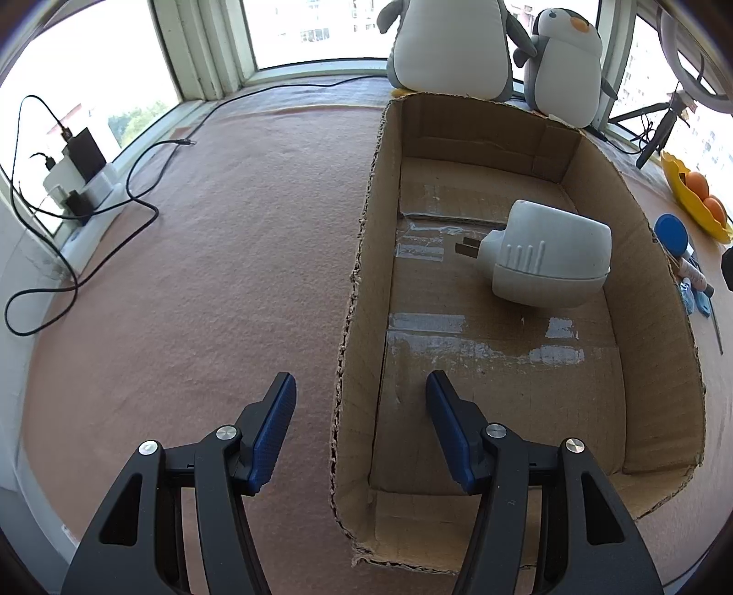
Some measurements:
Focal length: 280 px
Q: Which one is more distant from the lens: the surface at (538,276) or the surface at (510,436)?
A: It would be the surface at (538,276).
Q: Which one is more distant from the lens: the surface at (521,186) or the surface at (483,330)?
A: It would be the surface at (521,186).
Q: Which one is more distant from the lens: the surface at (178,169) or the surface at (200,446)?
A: It would be the surface at (178,169).
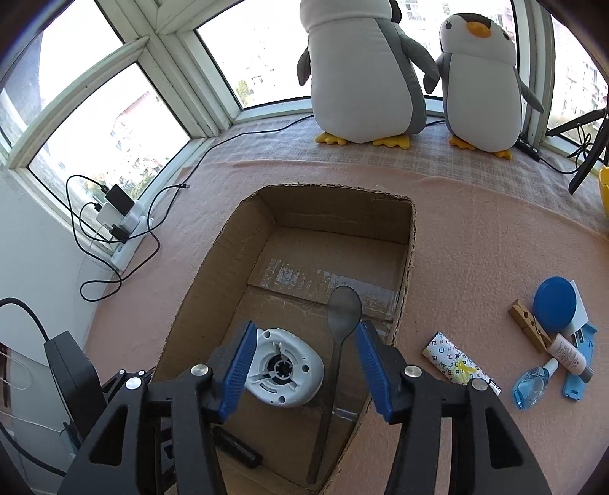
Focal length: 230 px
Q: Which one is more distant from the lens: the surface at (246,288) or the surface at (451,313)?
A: It would be the surface at (246,288).
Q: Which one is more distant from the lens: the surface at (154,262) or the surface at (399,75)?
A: It would be the surface at (154,262).
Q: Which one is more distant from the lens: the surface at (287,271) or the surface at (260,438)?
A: It would be the surface at (287,271).
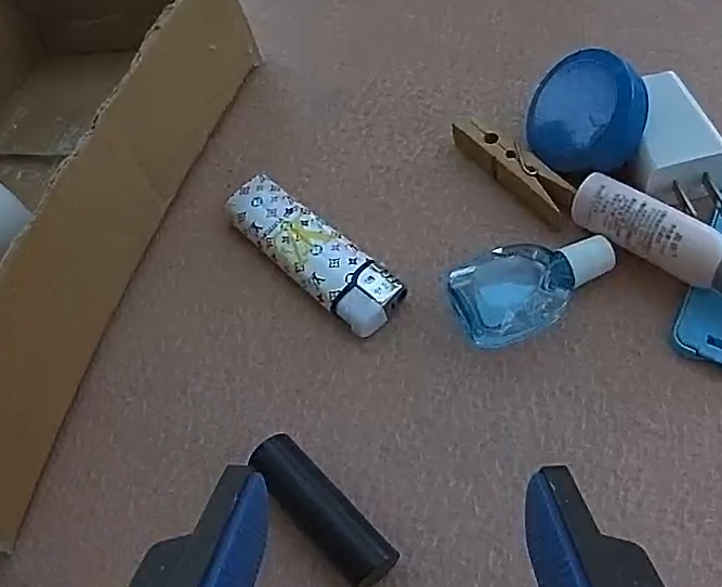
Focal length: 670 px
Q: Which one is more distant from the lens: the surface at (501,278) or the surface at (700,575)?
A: It would be the surface at (501,278).
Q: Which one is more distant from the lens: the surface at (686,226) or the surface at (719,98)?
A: It would be the surface at (719,98).
